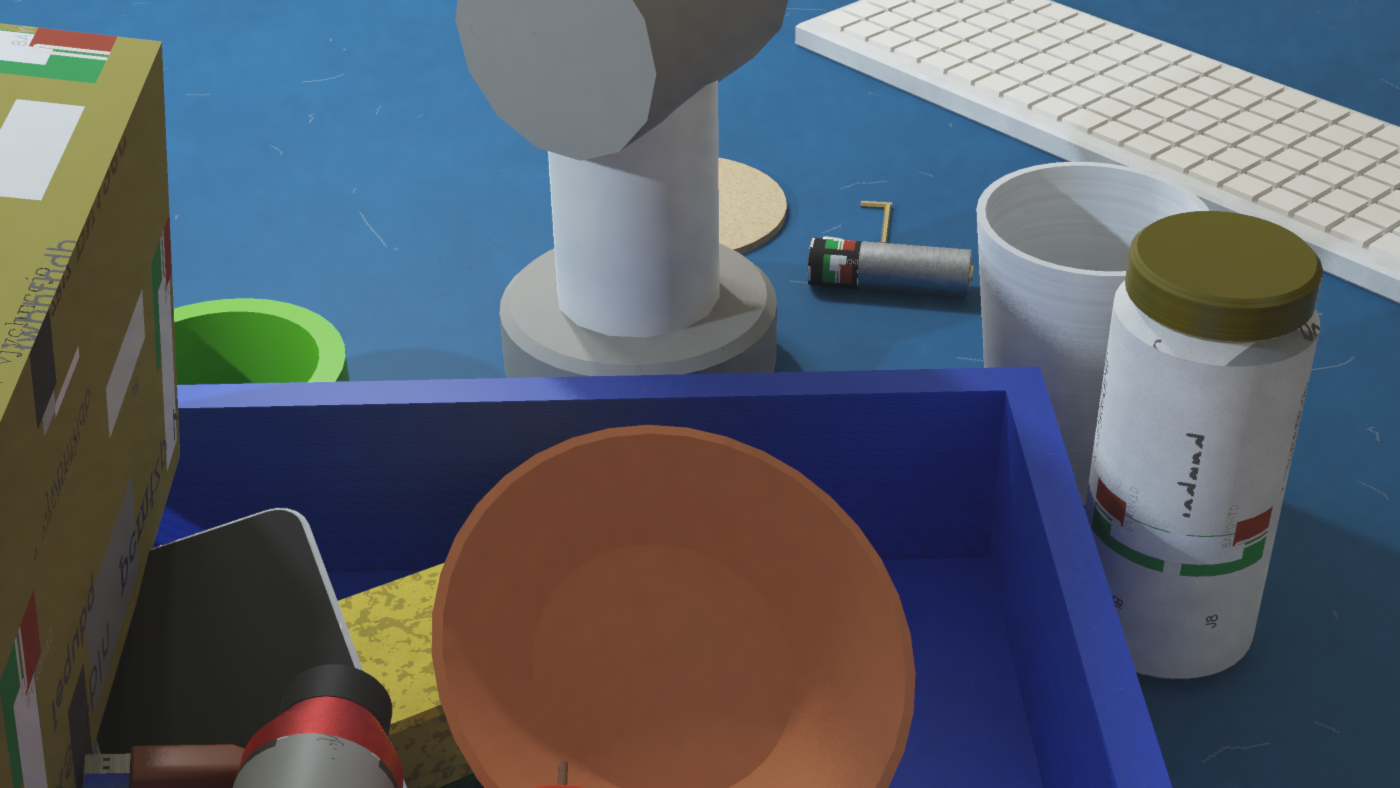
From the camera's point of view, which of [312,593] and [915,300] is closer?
[312,593]

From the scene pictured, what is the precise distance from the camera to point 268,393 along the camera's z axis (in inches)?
23.82

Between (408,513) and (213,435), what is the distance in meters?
0.07

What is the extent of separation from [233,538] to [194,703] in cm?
5.9

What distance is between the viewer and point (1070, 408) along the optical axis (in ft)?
2.10

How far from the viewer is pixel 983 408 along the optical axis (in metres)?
0.60

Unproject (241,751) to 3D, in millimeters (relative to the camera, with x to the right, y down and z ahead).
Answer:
(-125, 98, 494)

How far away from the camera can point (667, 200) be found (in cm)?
67.4

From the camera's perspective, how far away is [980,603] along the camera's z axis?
2.041 ft

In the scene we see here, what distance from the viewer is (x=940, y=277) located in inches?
30.73

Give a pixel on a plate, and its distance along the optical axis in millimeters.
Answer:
[670,624], 533 millimeters

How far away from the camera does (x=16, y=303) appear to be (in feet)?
1.31

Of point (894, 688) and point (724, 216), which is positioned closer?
point (894, 688)

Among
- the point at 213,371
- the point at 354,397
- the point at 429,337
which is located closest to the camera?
the point at 354,397

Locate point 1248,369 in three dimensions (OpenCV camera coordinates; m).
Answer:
(0.157, -0.007, 0.518)

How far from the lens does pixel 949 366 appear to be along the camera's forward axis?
0.75 metres

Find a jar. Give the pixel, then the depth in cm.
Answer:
(1200, 431), 53.1 cm

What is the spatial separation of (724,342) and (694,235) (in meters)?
0.04

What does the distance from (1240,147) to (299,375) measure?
0.46 m
